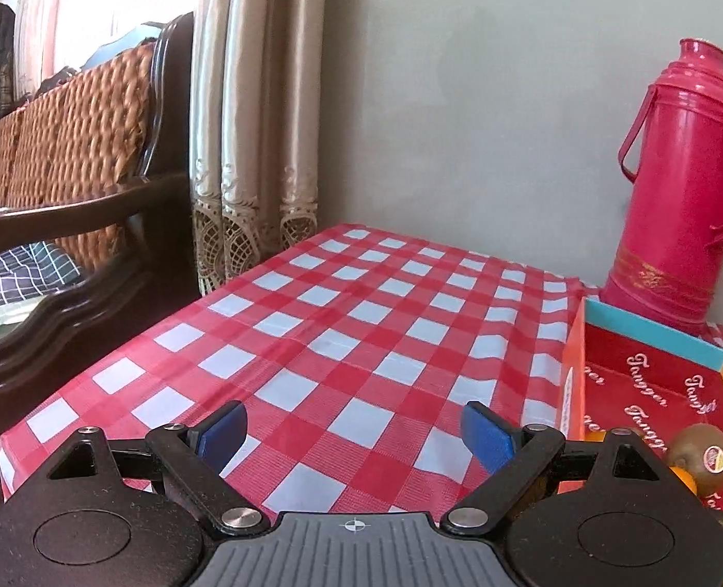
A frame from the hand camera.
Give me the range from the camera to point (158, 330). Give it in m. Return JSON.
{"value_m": 0.295}

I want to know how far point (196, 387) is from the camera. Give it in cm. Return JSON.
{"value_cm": 24.0}

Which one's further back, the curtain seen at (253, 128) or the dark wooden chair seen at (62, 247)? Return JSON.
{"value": "dark wooden chair"}

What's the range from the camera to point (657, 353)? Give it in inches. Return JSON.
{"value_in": 10.3}

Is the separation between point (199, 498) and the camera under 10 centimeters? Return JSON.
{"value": true}

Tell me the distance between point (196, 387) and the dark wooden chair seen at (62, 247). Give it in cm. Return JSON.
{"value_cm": 77.5}

